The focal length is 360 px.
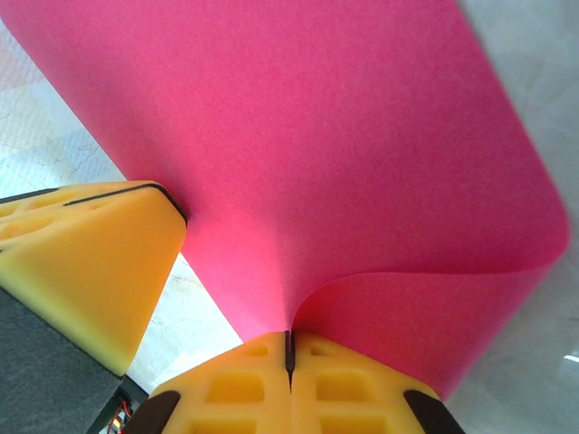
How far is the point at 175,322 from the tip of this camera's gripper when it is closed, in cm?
8.2

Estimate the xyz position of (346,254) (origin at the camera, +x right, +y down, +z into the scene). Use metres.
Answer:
(0.011, 0.007, 0.066)

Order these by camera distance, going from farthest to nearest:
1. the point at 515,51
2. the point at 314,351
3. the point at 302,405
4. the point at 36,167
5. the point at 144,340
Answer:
the point at 144,340
the point at 36,167
the point at 314,351
the point at 302,405
the point at 515,51

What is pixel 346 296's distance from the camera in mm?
71

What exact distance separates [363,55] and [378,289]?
0.130ft

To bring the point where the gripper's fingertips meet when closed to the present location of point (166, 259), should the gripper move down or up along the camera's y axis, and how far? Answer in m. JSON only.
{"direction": "up", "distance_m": 0.025}

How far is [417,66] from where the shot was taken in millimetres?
42

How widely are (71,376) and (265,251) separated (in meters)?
0.047

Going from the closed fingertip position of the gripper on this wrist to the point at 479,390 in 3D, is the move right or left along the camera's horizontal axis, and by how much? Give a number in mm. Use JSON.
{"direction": "right", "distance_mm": 34}

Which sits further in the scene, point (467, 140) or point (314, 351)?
point (314, 351)

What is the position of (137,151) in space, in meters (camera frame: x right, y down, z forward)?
(-0.040, -0.018, 0.096)

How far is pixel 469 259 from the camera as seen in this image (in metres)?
0.051

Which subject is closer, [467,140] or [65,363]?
[467,140]

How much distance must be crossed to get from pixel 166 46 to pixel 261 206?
0.036m

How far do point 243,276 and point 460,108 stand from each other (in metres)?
0.068

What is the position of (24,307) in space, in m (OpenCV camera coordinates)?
(-0.047, 0.016, 0.063)

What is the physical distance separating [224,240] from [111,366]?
0.037 meters

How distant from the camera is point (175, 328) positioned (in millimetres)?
162

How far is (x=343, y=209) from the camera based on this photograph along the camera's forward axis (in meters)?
0.061

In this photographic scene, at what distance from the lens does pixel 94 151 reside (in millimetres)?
116

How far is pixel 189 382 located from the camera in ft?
0.216

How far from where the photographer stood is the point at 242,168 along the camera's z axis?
0.072 meters

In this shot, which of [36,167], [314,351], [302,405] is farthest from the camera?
[36,167]

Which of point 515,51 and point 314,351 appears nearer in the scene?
point 515,51

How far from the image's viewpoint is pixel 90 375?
2.87 inches

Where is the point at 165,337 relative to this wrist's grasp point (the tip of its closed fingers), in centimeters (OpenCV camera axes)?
(-6.4, 2.7, 9.1)

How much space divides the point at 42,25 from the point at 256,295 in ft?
0.297
